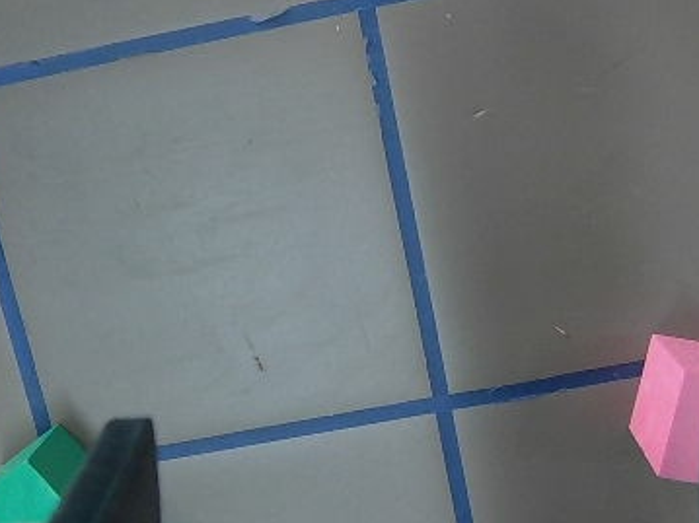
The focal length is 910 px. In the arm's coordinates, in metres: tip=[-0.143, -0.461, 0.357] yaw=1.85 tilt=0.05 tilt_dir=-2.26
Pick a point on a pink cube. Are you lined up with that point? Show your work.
Pink cube: at (696, 380)
Spot straight below the gripper: (417, 175)
Error right in the picture ≈ 0.139 m
Error up in the picture ≈ -0.098 m
Picture right, in the arm's axes = (cos(yaw), sin(yaw)) = (cos(1.85), sin(1.85)) = (-0.276, 0.961)
Picture up, in the arm's axes = (-sin(yaw), cos(yaw)) = (-0.961, -0.276)
Move = error right · picture right + error up · picture up = 0.139 · (-0.276, 0.961) + (-0.098) · (-0.961, -0.276) = (0.056, 0.161) m
Goal = tip + move = (-0.143, -0.461) + (0.056, 0.161) = (-0.087, -0.300) m
Distance to move = √(0.056² + 0.161²) = 0.170 m
Lined up (within 0.02 m)? 0.170 ≥ 0.02, so no
